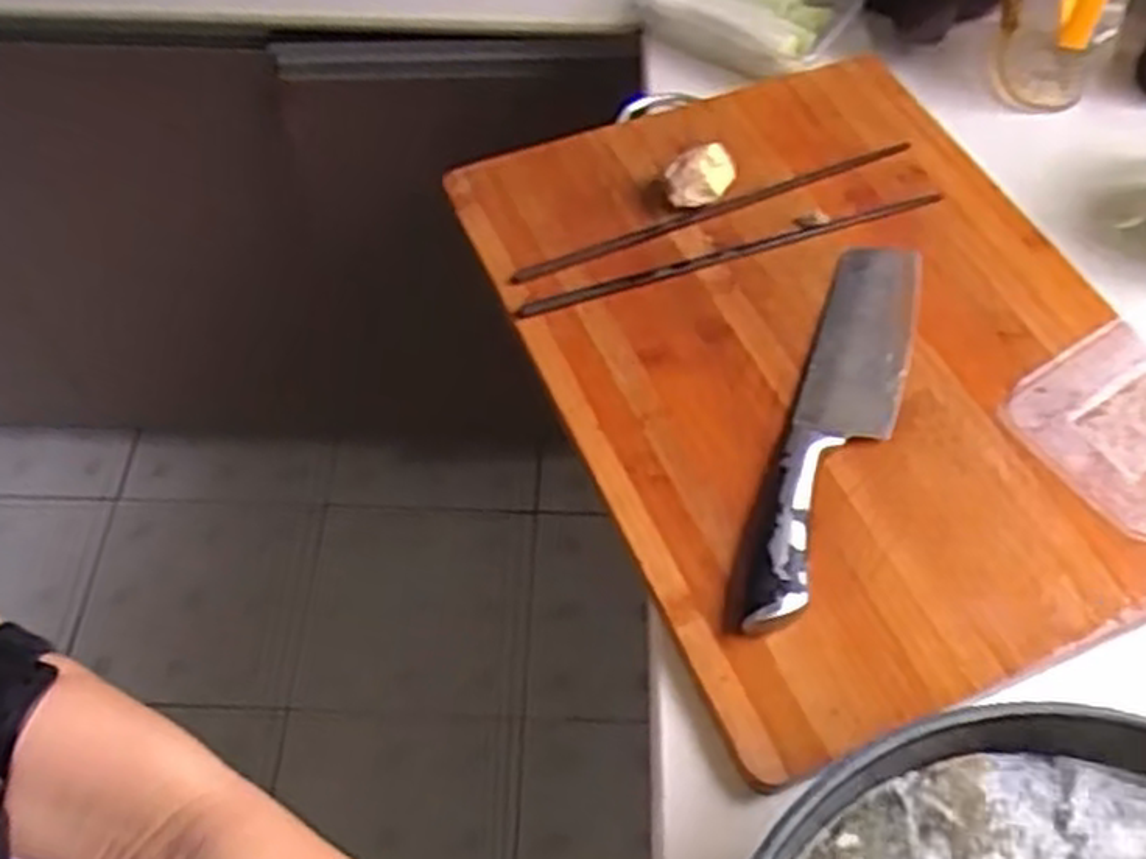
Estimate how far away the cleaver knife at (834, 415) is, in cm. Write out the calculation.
Edge pixels: (894, 246), (761, 631)
Physical span across the view ≈ 23.3 cm
Span in the image = √((894 - 761)² + (631 - 246)²) = 407 px
Focal length ≈ 1070 px
Distance = focal length · physical span / span in the image = 1070 · 23.3 / 407 = 61.3 cm
